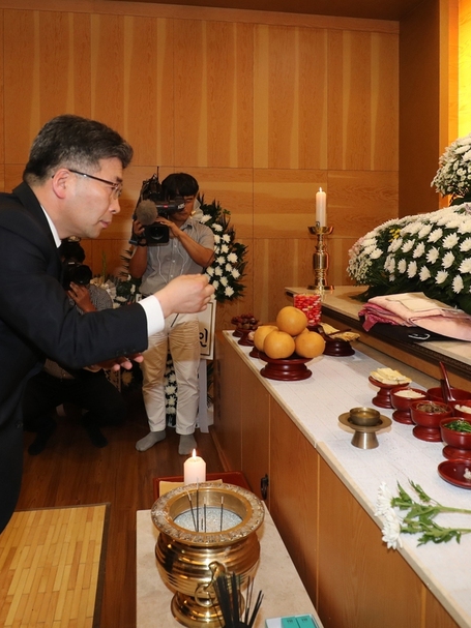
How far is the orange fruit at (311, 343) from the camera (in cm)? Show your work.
Endpoints: (294, 342), (325, 342)
Actual size ≈ 11.7 cm
Size in the image = 325 − 294 = 31 px
Focal length ≈ 640 px
Distance = focal length × actual size / size in the image = 640 × 11.7 / 31 = 241.5 cm
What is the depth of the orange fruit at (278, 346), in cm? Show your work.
Endpoints: (262, 345), (295, 344)
Actual size ≈ 11.8 cm
Size in the image = √((295 − 262)² + (345 − 344)²) = 33 px
Distance = focal length × actual size / size in the image = 640 × 11.8 / 33 = 228.8 cm
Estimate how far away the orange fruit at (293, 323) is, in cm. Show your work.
Endpoints: (275, 321), (307, 321)
Actual size ≈ 12.3 cm
Size in the image = 307 − 275 = 32 px
Distance = focal length × actual size / size in the image = 640 × 12.3 / 32 = 246.0 cm
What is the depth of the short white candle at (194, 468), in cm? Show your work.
Endpoints: (193, 448), (195, 483)
Actual size ≈ 11.0 cm
Size in the image = √((195 − 193)² + (483 − 448)²) = 35 px
Distance = focal length × actual size / size in the image = 640 × 11.0 / 35 = 201.1 cm
